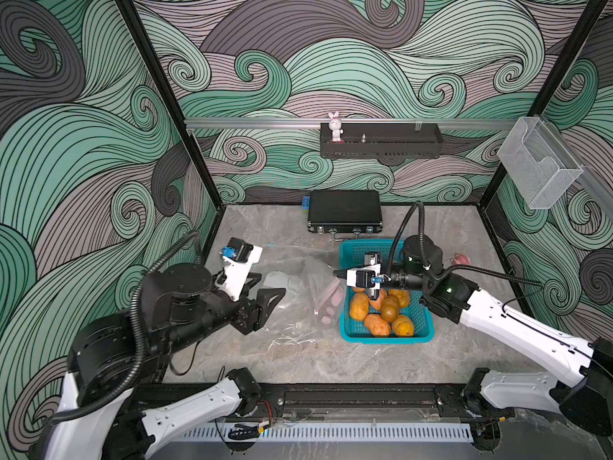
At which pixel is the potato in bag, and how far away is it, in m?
(389, 309), 0.836 m
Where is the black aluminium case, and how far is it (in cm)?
(325, 206), 116.6 cm
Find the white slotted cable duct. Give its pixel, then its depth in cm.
(268, 432), 70.8 cm
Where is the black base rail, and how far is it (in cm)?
(301, 400), 76.0 cm
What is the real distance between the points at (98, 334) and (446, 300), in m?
0.51
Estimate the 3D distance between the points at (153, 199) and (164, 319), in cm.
65.0
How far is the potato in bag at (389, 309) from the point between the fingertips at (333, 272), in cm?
30.1
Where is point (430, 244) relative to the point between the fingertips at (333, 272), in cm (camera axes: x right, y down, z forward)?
18.4, -6.9, -10.7
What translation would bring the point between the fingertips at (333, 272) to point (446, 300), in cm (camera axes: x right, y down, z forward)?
20.9, 3.2, -12.1
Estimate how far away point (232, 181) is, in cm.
119.3
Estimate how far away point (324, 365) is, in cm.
81.3
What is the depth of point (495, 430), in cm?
70.7
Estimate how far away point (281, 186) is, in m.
1.23
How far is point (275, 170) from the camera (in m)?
1.16
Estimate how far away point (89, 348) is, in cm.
31.4
